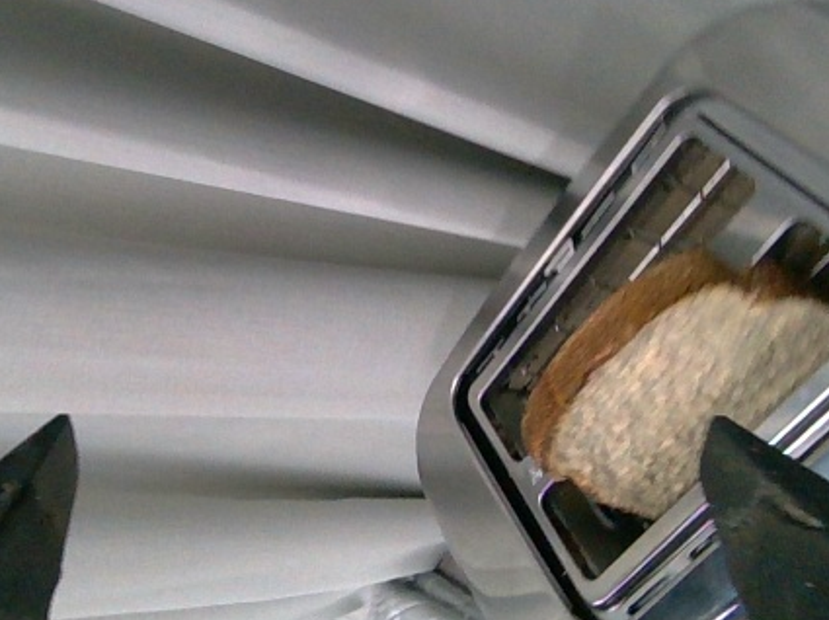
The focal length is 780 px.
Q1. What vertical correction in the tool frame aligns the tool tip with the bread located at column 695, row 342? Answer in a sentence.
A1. Shift 6.9 cm down.

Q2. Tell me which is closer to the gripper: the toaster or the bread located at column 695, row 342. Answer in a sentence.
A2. It's the bread that's closer.

